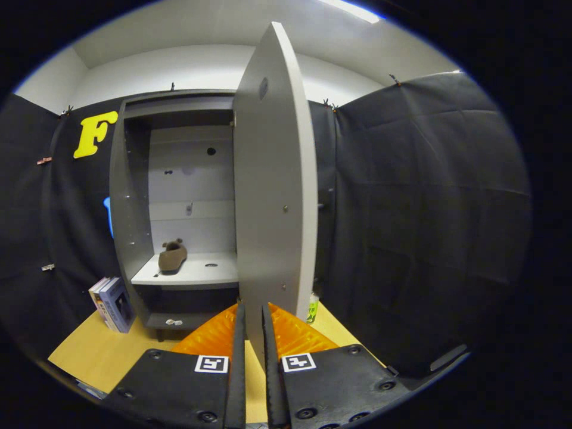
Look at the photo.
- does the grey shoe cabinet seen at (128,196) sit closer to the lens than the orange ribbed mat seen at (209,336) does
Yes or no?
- no
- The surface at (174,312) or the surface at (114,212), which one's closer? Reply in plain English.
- The closer one is the surface at (114,212).
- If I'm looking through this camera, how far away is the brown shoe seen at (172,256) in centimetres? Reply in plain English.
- Estimated at 49.1 centimeters.
